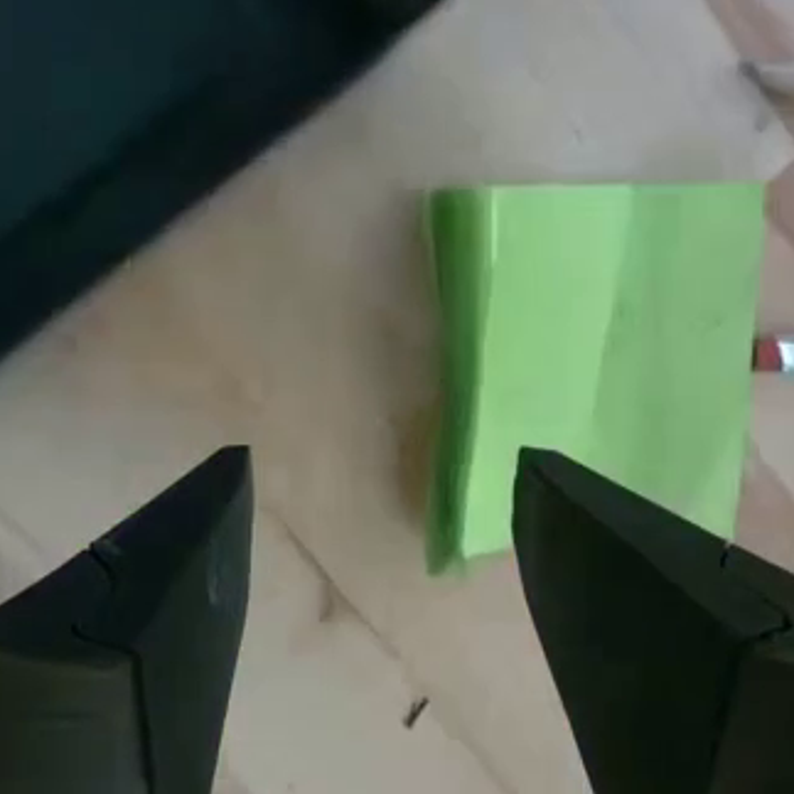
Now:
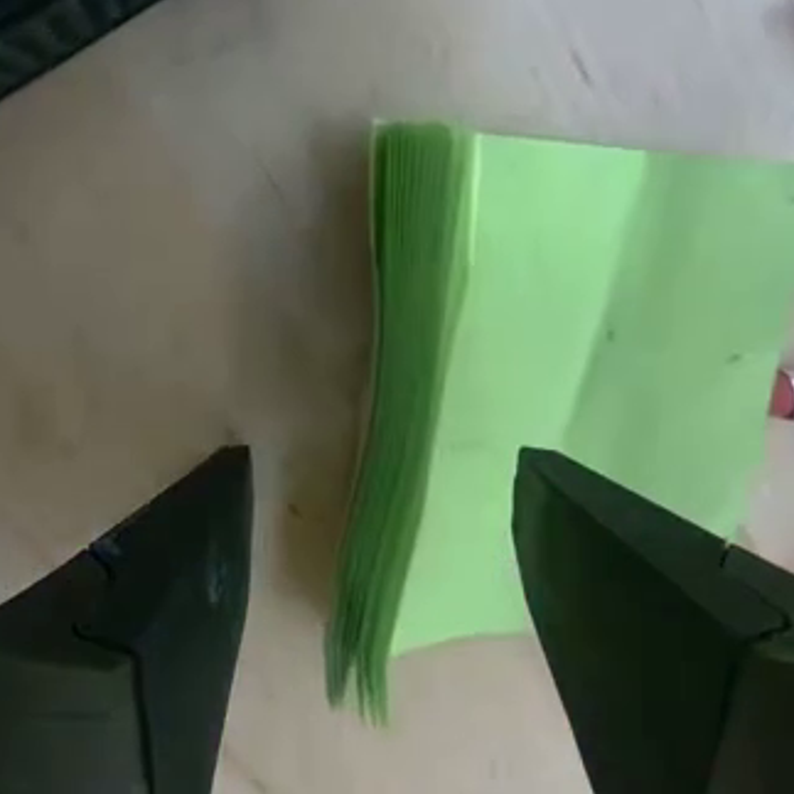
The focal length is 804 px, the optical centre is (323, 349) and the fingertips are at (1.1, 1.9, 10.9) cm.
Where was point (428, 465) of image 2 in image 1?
[474, 436]
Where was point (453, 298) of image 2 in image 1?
[482, 311]
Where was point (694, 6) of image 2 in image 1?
[657, 80]
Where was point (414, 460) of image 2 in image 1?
[463, 432]
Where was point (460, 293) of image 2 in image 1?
[486, 308]
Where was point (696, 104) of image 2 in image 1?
[669, 147]
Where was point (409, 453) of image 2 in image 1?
[459, 427]
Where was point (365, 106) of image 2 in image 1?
[427, 175]
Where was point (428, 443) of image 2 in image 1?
[473, 419]
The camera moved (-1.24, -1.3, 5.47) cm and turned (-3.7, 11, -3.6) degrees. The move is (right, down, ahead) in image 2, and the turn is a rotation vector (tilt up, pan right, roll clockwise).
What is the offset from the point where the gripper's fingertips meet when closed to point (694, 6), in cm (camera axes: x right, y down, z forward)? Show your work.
Same point in image 1: (657, 80)
Lens distortion: small
With the camera's turn undone = (657, 80) rotated by (3.7, -11, 3.6) degrees = (510, 55)
Disparity in x = 510 − 694 = -184 px
Pixels from centre = 510 − 323 = 187 px
Depth = (focal length × move right − pixels from centre × move ahead) / disparity = (804 × (-1.24) − 187 × 5.47) / (-184) = (-996.96 − 1022.89) / (-184) = -2019.85 / (-184) = 11.0 cm
Right of the camera = (x − centre x) × depth / focal length = (694 − 323) × 11.0 / 804 = 5.1 cm
Down from the camera = (y − centre y) × depth / focal length = (6 − 349) × 11.0 / 804 = -4.7 cm
From the fingertips = (right, down, depth) − fingertips = (5.1, -4.7, 11.0) − (1.1, 1.9, 10.9) = (4.0, -6.6, 0.1) cm
Would closing now pinch that exact spot? no
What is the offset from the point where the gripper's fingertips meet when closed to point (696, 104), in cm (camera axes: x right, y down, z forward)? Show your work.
Same point in image 1: (669, 147)
Lens distortion: small
With the camera's turn undone = (669, 147) rotated by (3.7, -11, 3.6) degrees = (515, 122)
Disparity in x = 515 − 696 = -181 px
Pixels from centre = 515 − 323 = 192 px
Depth = (focal length × move right − pixels from centre × move ahead) / disparity = (804 × (-1.24) − 192 × 5.47) / (-181) = (-996.96 − 1050.24) / (-181) = -2047.2 / (-181) = 11.3 cm
Right of the camera = (x − centre x) × depth / focal length = (696 − 323) × 11.3 / 804 = 5.2 cm
Down from the camera = (y − centre y) × depth / focal length = (104 − 349) × 11.3 / 804 = -3.4 cm
From the fingertips = (right, down, depth) − fingertips = (5.2, -3.4, 11.3) − (1.1, 1.9, 10.9) = (4.1, -5.3, 0.4) cm
Would closing now pinch that exact spot? no
